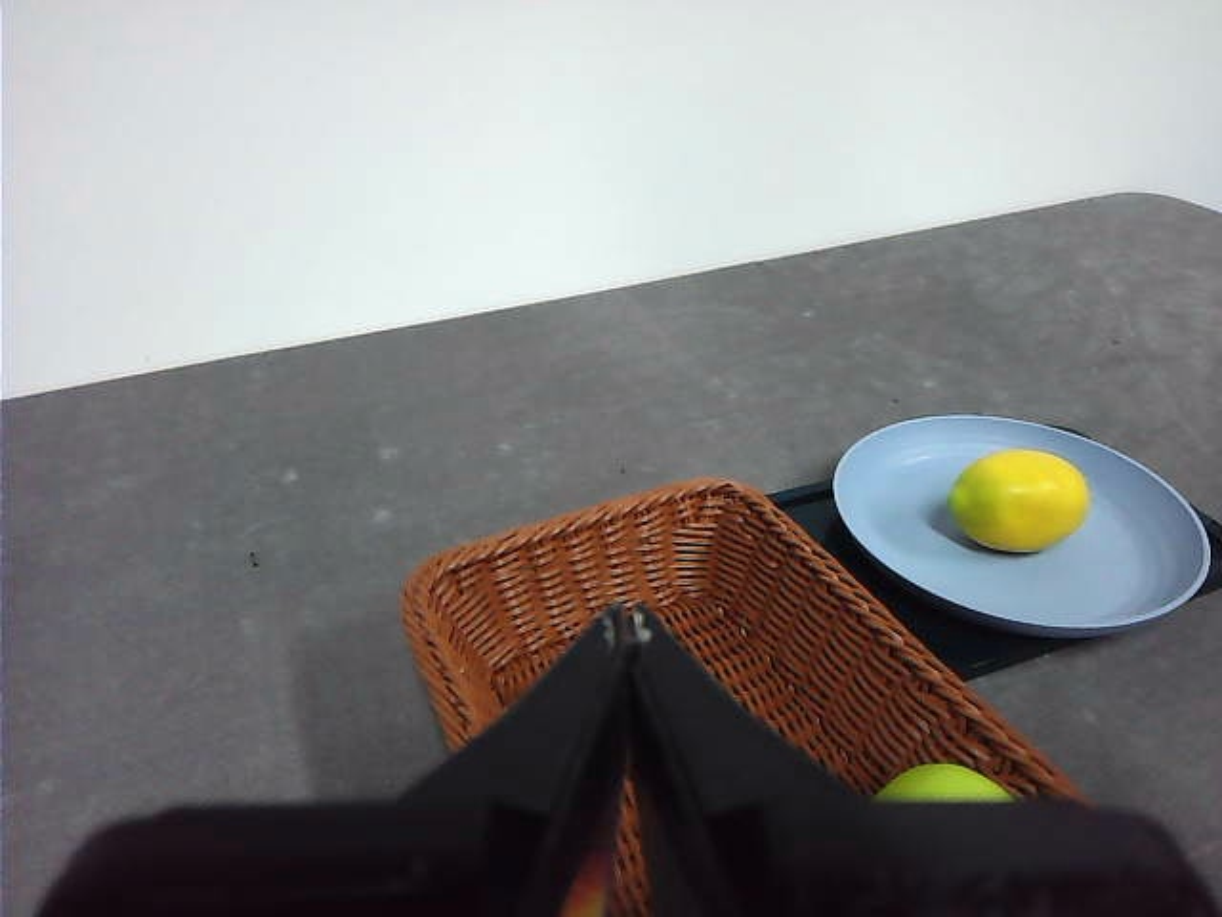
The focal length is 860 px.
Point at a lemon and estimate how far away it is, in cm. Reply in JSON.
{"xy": [1022, 497], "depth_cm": 47.9}
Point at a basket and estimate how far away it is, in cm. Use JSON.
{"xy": [726, 575], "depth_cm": 46.7}
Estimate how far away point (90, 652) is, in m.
0.46
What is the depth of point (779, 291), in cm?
83.8
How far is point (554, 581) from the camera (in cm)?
44.4
